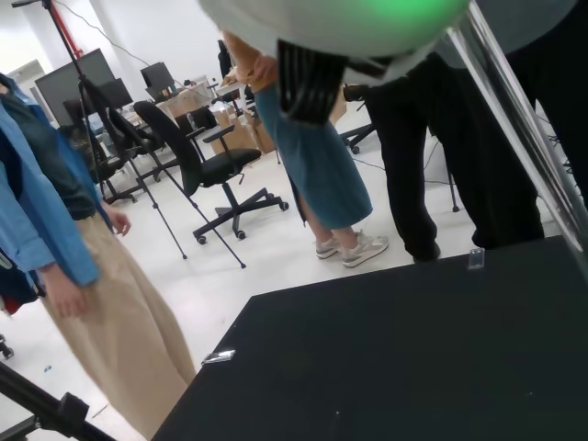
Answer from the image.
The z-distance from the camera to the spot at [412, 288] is 71 centimeters.
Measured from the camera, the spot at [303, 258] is 287 centimeters away.
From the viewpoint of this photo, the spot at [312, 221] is 277 centimeters away.
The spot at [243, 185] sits 479 centimeters from the camera.
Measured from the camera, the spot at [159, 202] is 561 centimeters away.
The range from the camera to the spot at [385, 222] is 291 centimeters.
